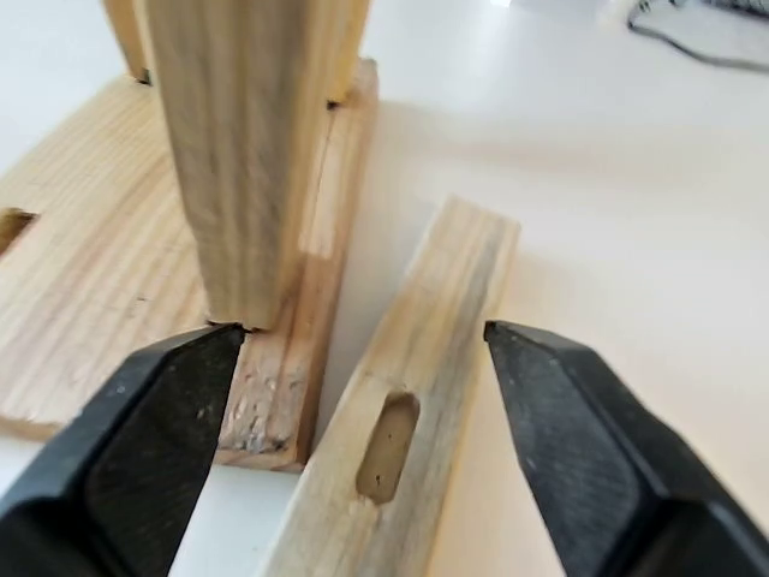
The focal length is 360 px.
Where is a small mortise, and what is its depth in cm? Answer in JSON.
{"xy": [382, 463], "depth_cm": 9.6}
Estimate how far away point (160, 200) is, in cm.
14.3
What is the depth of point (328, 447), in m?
0.096
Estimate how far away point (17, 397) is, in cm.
9.5
